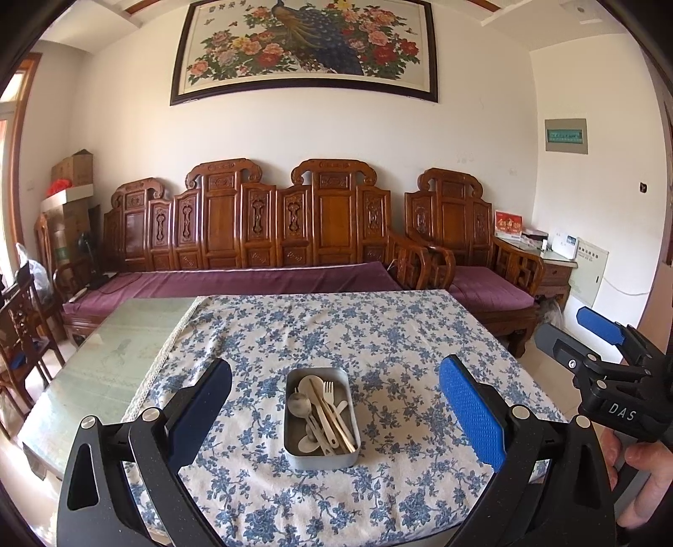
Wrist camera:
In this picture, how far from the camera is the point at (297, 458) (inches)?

12.9 in.

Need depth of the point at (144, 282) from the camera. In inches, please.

50.1 in.

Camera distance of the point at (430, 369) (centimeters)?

59.1 cm.

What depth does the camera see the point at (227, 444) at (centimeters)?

37.9 cm.

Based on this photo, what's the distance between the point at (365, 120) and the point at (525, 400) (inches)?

64.9 in.

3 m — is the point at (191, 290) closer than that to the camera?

Yes.

